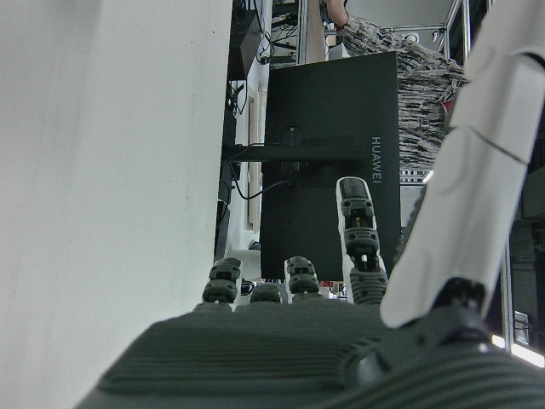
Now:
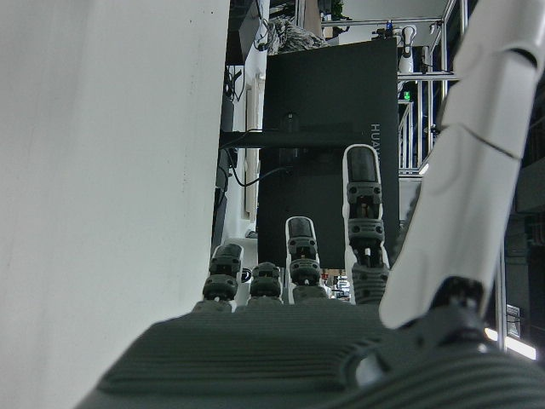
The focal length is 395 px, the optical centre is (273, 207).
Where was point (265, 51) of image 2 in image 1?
[267, 64]
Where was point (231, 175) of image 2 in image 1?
[233, 187]
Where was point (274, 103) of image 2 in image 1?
[276, 117]
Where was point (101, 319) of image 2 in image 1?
[104, 340]
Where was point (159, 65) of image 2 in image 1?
[161, 87]
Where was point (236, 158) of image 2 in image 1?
[239, 171]
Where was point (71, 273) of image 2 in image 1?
[75, 296]
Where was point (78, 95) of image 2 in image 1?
[81, 123]
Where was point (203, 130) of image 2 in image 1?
[204, 148]
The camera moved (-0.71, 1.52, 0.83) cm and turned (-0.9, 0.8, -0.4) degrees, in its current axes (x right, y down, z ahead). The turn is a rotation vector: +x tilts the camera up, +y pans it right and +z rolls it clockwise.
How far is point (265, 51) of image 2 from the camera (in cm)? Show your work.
Same point in image 1: (267, 64)
Lens distortion: small
Corrected for the turn = (267, 64) rotated by (0.9, -0.8, 0.4) degrees = (262, 57)
Parallax in y = 57 − 51 = 6 px, too small to triangulate
Depth by eye ≈ 134.7 cm
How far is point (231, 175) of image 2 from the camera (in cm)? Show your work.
Same point in image 1: (233, 187)
Lens distortion: small
Corrected for the turn = (233, 187) rotated by (0.9, -0.8, 0.4) degrees = (228, 180)
Parallax in y = 180 − 175 = 5 px, too small to triangulate
Depth by eye ≈ 99.2 cm
